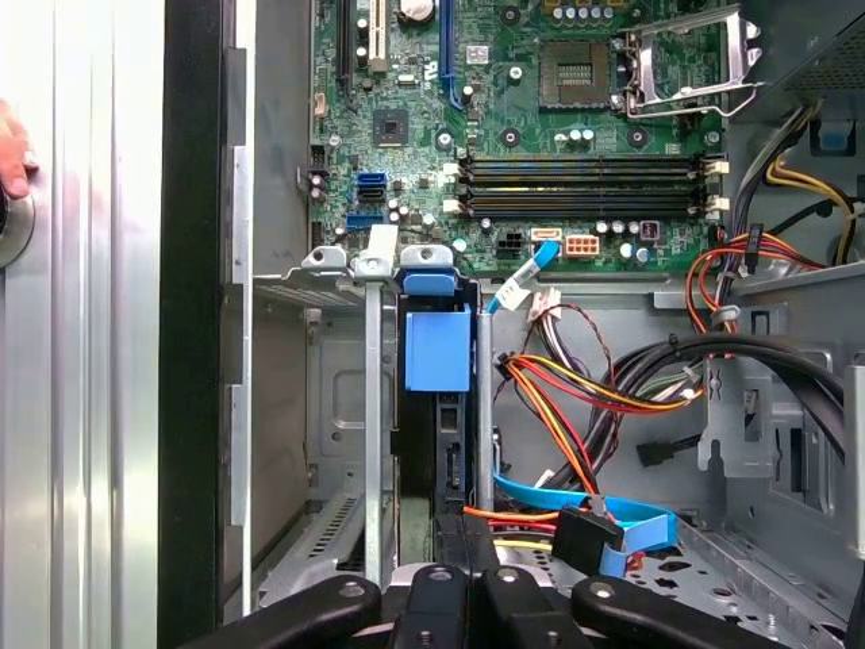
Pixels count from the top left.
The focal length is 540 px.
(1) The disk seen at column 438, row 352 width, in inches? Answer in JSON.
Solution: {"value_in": 0.9}
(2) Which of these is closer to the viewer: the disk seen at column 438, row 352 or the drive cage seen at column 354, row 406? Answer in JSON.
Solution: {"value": "disk"}
